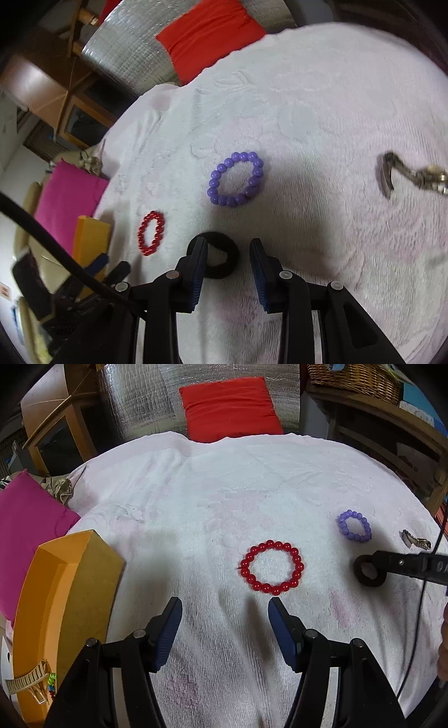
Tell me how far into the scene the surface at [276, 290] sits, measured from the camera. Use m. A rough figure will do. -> 0.07
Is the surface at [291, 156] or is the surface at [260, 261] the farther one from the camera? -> surface at [291, 156]
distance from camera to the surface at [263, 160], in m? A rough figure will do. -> 0.15
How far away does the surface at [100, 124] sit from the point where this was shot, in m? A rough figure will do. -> 0.74
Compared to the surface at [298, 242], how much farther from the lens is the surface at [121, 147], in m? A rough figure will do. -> 0.42
